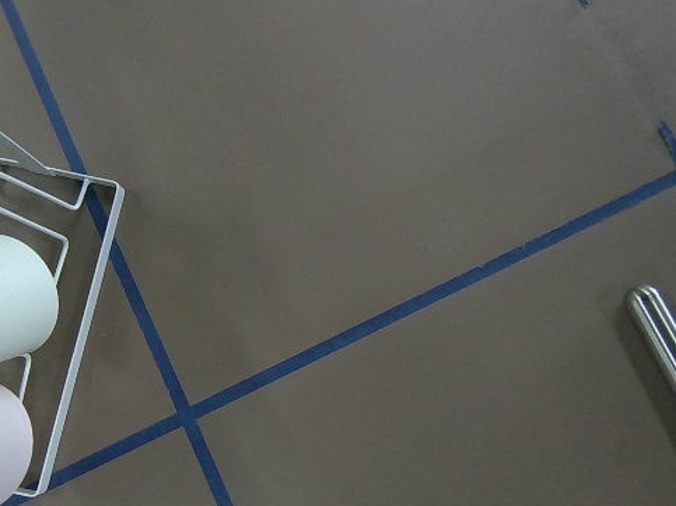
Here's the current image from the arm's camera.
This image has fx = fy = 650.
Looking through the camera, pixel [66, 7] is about 20.1 inches away.
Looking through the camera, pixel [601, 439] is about 17.6 inches away.
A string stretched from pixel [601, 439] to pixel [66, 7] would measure 20.2 inches.
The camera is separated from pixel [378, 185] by 19.0 inches.
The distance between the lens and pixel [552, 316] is 18.3 inches.
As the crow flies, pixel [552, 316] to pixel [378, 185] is 6.1 inches.
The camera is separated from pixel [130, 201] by 18.9 inches.
